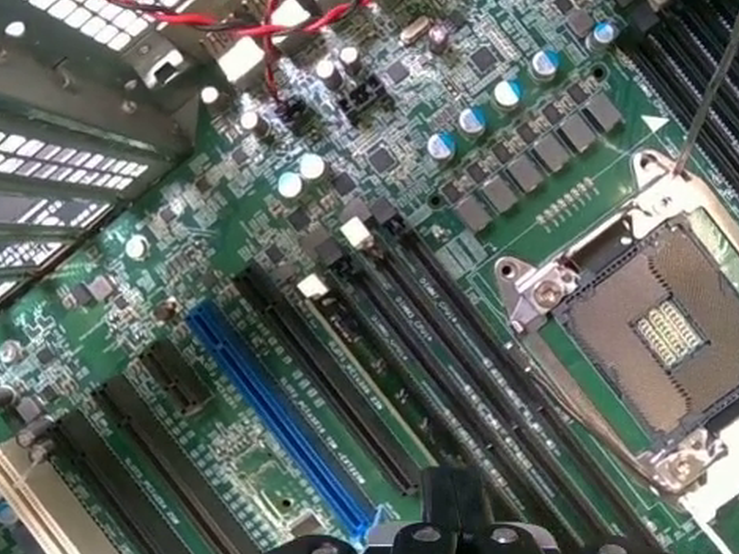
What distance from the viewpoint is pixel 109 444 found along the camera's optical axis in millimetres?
222

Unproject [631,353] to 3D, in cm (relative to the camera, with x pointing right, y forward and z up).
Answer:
(8.4, 19.6, -2.5)

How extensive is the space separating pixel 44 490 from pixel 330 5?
182 mm

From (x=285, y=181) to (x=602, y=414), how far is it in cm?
12.8

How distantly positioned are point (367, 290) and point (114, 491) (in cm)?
10.9

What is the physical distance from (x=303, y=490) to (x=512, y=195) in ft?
0.40

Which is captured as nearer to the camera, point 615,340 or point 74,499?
point 615,340

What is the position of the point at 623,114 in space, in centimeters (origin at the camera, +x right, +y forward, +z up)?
(8.2, 19.3, 5.3)

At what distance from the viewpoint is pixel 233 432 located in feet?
0.71

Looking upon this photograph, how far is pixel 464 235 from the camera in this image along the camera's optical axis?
20.2 cm

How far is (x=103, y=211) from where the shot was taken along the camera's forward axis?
0.21 meters

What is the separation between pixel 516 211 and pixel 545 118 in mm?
32

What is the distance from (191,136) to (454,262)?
0.10 meters

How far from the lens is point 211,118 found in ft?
0.69

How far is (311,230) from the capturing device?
0.685 feet

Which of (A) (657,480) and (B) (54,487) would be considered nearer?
(A) (657,480)

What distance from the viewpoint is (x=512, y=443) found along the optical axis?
0.669ft

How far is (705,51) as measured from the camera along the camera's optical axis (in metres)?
0.19

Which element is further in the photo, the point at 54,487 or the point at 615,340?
the point at 54,487

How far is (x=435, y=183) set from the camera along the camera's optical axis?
202mm

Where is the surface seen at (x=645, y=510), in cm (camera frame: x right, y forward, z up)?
(9.0, 19.9, -7.6)
